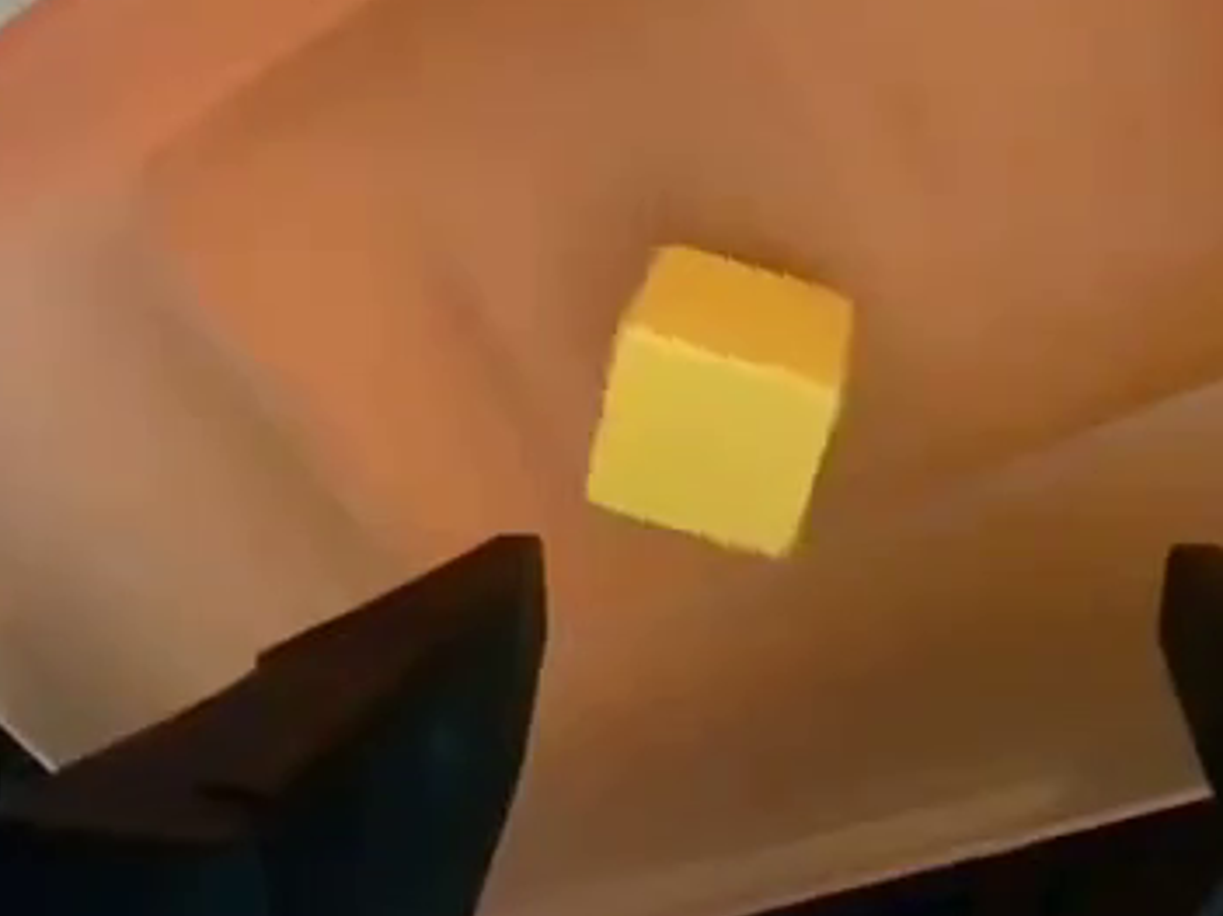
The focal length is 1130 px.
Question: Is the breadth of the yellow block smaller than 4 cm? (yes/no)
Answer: yes

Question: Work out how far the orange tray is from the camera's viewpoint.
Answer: approx. 15 cm

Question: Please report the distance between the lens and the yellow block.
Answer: approx. 15 cm

